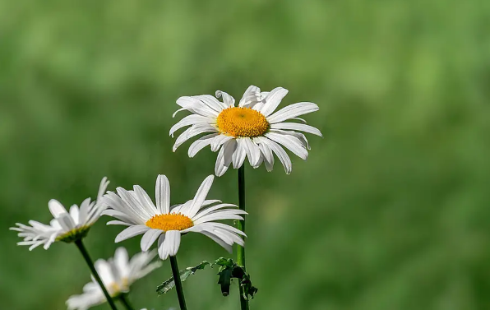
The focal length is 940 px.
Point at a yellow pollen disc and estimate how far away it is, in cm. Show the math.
Pixel: (242, 122)
Edge pixels: (216, 120), (268, 125)
Size in pixels = sqrt((268 - 216)^2 + (125 - 120)^2) = 52 px
Actual size ≈ 1.8 cm
Depth = focal length * actual size / size in pixels = 940 * 1.8 / 52 = 32.5 cm
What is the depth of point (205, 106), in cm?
33.2
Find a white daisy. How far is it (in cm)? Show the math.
Pixel: (246, 128)
Edge pixels: (173, 125), (320, 133)
Size in pixels = sqrt((320 - 173)^2 + (133 - 125)^2) = 147 px
Actual size ≈ 5.0 cm
Depth = focal length * actual size / size in pixels = 940 * 5.0 / 147 = 32.0 cm
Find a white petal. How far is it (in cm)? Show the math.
Pixel: (297, 127)
Edge pixels: (270, 125), (321, 132)
Size in pixels = sqrt((321 - 270)^2 + (132 - 125)^2) = 51 px
Actual size ≈ 1.7 cm
Depth = focal length * actual size / size in pixels = 940 * 1.7 / 51 = 31.3 cm
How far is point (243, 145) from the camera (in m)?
0.308
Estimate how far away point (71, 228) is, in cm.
30.5
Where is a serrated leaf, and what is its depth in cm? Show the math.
Pixel: (182, 277)
Edge pixels: (156, 292), (207, 261)
Size in pixels = sqrt((207 - 156)^2 + (292 - 261)^2) = 60 px
Actual size ≈ 1.9 cm
Depth = focal length * actual size / size in pixels = 940 * 1.9 / 60 = 29.8 cm
